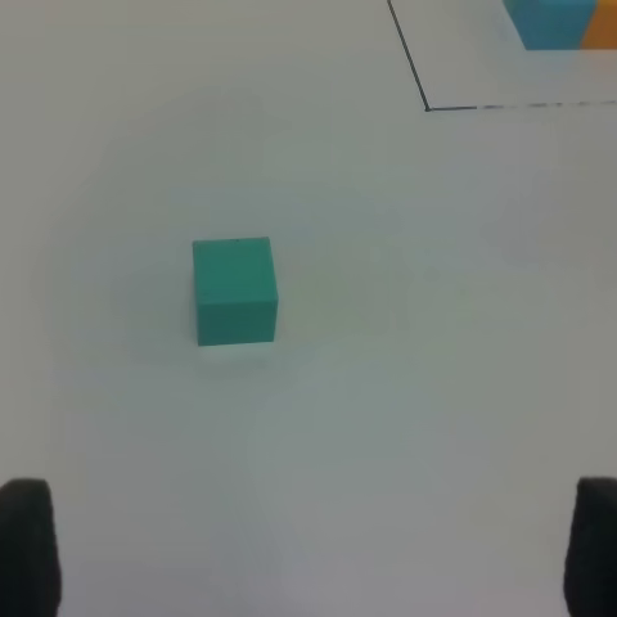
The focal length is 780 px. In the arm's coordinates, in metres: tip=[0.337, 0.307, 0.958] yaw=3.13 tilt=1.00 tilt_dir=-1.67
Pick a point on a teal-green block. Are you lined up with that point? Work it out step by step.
Teal-green block: at (234, 292)
Going straight down, the gripper lands: below the picture
Error right in the picture ~ -0.009 m
Error up in the picture ~ 0.177 m
Picture right, in the arm's axes = (cos(yaw), sin(yaw)) = (cos(3.13), sin(3.13)) = (-1.000, 0.012)
Picture up, in the arm's axes = (-sin(yaw), cos(yaw)) = (-0.012, -1.000)
Move = error right * picture right + error up * picture up = -0.009 * (-1.000, 0.012) + 0.177 * (-0.012, -1.000) = (0.007, -0.177) m
Target = tip + move = (0.337, 0.307) + (0.007, -0.177) = (0.344, 0.130) m
Distance to move = sqrt(0.007**2 + (-0.177)**2) = 0.177 m
Lined up (within 0.02 m)? 0.177 >= 0.02, so no
